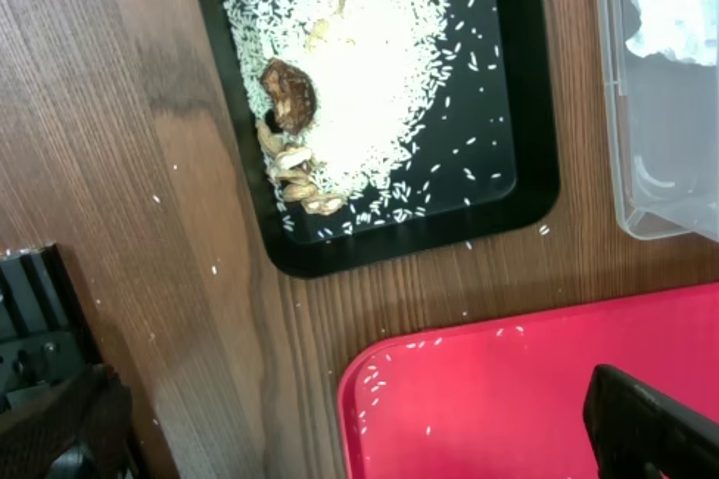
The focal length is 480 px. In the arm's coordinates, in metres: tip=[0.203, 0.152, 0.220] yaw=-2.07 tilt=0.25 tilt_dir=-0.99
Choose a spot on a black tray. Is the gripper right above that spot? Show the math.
Black tray: at (511, 199)
Spot straight below the gripper: (315, 190)
Offset right in the picture: about 0.139 m
Offset up in the picture: about -0.008 m
Picture right, in the arm's axes = (cos(yaw), sin(yaw)) = (cos(-2.07), sin(-2.07)) = (-0.479, -0.878)
Picture up, in the arm's axes = (-sin(yaw), cos(yaw)) = (0.878, -0.479)
Move = offset right * picture right + offset up * picture up = 0.139 * (-0.479, -0.878) + (-0.008) * (0.878, -0.479) = (-0.074, -0.118) m
New position = tip + move = (0.203, 0.152) + (-0.074, -0.118) = (0.129, 0.034) m
Distance to move = sqrt((-0.074)^2 + (-0.118)^2) = 0.139 m
Lined up (within 0.02 m)? 0.139 >= 0.02, so no
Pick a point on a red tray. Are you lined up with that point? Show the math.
Red tray: at (460, 397)
Spot straight below the gripper: (315, 190)
Offset right in the picture: about 0.113 m
Offset up in the picture: about -0.169 m
Picture right, in the arm's axes = (cos(yaw), sin(yaw)) = (cos(-2.07), sin(-2.07)) = (-0.479, -0.878)
Picture up, in the arm's axes = (-sin(yaw), cos(yaw)) = (0.878, -0.479)
Move = offset right * picture right + offset up * picture up = 0.113 * (-0.479, -0.878) + (-0.169) * (0.878, -0.479) = (-0.203, -0.018) m
New position = tip + move = (0.203, 0.152) + (-0.203, -0.018) = (0.000, 0.134) m
Distance to move = sqrt((-0.203)^2 + (-0.018)^2) = 0.204 m
Lined up (within 0.02 m)? 0.204 >= 0.02, so no
